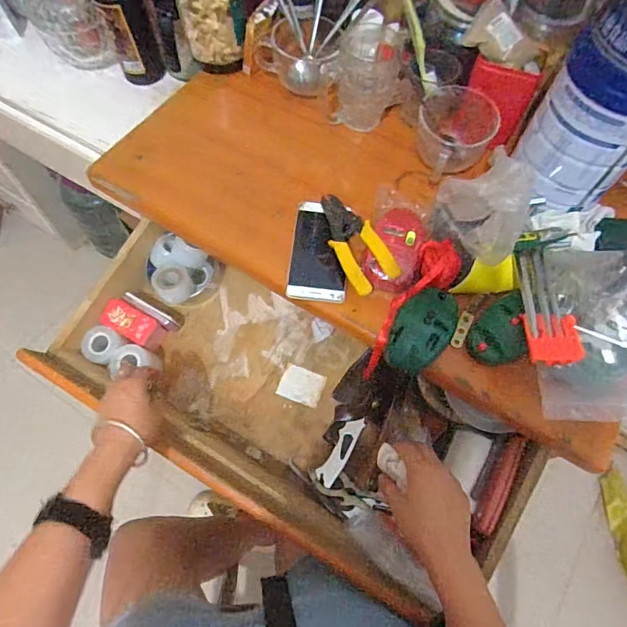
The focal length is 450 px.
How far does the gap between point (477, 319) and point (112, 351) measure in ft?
1.666

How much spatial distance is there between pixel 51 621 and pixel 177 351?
40.0cm

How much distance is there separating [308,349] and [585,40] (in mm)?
495

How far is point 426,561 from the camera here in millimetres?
436

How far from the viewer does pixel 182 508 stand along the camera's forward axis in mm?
1116

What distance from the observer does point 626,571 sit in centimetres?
107.3

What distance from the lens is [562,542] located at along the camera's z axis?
1.117 m

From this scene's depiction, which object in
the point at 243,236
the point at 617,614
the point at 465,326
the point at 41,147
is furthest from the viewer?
the point at 617,614

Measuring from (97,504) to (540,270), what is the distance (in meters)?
0.528

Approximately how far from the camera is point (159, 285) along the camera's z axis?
676 millimetres

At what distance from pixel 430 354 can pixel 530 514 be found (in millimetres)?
889

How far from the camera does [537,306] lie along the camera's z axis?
0.486m

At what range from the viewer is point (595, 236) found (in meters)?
0.541

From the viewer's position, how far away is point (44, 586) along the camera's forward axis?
35.9 cm

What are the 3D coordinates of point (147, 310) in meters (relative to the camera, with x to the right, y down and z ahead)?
(-0.254, -0.005, 0.687)

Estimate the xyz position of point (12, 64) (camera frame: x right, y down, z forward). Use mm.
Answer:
(-563, -465, 843)

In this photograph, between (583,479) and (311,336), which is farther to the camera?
(583,479)

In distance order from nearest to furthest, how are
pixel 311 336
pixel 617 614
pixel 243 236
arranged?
pixel 243 236, pixel 311 336, pixel 617 614

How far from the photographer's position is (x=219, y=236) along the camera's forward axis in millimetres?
588

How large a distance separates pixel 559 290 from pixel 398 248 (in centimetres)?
18.2

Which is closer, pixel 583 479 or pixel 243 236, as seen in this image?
pixel 243 236

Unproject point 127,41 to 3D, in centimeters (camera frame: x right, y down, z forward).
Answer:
(-28.5, -41.8, 69.1)

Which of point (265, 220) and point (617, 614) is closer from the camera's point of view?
point (265, 220)
